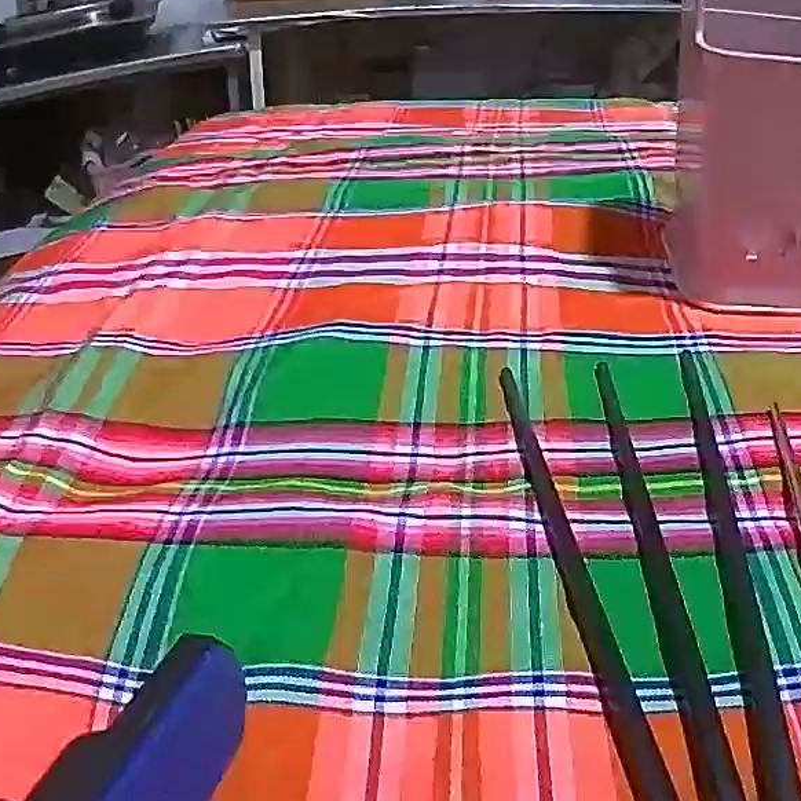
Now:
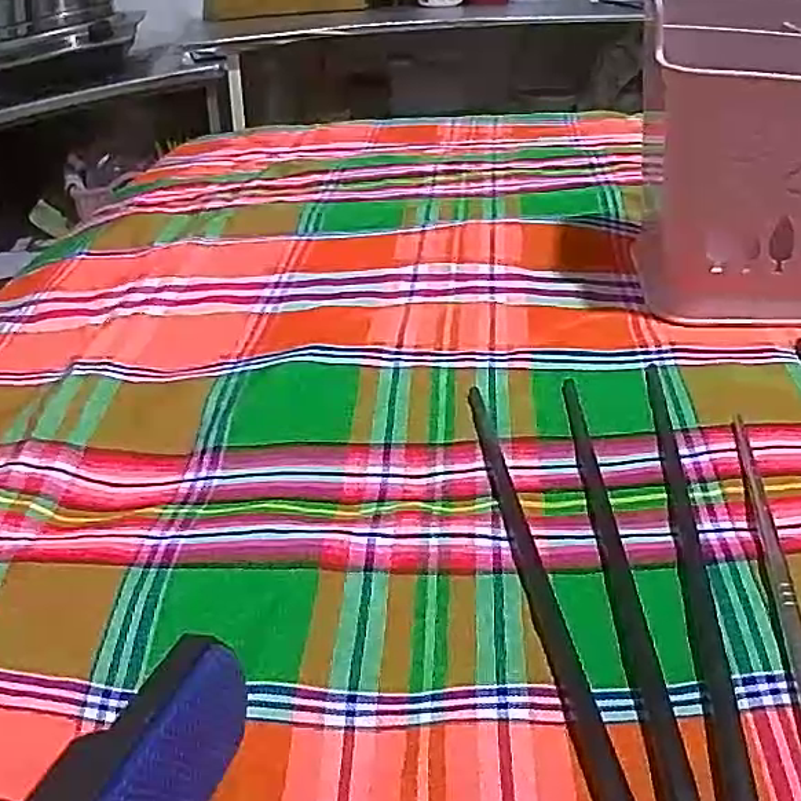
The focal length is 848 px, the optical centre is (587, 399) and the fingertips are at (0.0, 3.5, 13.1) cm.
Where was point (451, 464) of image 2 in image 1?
[482, 445]
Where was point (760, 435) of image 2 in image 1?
[796, 423]
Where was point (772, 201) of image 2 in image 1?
out of view
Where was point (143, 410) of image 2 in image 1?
[164, 384]
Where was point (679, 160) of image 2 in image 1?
[717, 145]
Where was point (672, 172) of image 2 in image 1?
[709, 158]
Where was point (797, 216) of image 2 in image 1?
out of view
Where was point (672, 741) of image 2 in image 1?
[713, 732]
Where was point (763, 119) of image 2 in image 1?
out of view
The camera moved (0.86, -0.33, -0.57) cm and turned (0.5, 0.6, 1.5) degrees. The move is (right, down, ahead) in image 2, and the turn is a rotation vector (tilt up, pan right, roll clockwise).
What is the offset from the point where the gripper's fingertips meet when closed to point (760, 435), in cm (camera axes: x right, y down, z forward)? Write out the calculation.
Same point in image 1: (796, 423)
Lens distortion: too large to triangulate
Depth by eye ≈ 28.7 cm
Right of the camera = (x - centre x) * depth / focal length = (760 - 587) * 28.7 / 848 = 5.9 cm
Down from the camera = (y - centre y) * depth / focal length = (435 - 399) * 28.7 / 848 = 1.2 cm
Offset = (right, down, depth) - fingertips = (5.9, 1.2, 28.7) - (0.0, 3.5, 13.1) = (5.9, -2.3, 15.6) cm
Between the fingers? no
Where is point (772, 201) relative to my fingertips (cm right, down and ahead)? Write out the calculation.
Same point in image 1: out of view, so can't triangulate
Depth by eye ≈ 33.9 cm
Right of the camera ≈ 7.7 cm
Down from the camera ≈ -8.2 cm
Offset = (right, down, depth) - fingertips = (7.7, -8.2, 33.9) - (0.0, 3.5, 13.1) = (7.7, -11.7, 20.8) cm
Between the fingers? no
